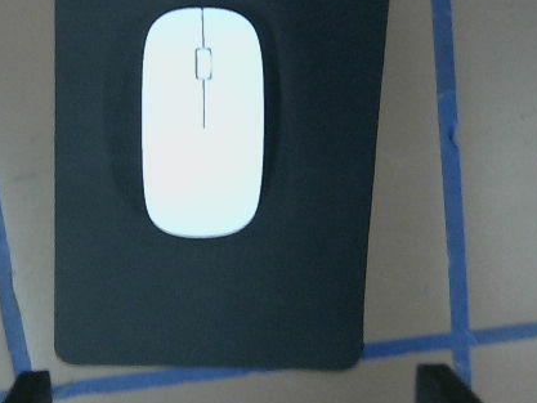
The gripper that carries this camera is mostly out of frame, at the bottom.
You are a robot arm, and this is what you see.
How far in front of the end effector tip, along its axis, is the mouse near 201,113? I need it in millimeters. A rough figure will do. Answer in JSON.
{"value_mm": 138}
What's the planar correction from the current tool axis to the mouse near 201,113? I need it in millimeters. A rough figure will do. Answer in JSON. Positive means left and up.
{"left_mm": 5, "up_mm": 71}
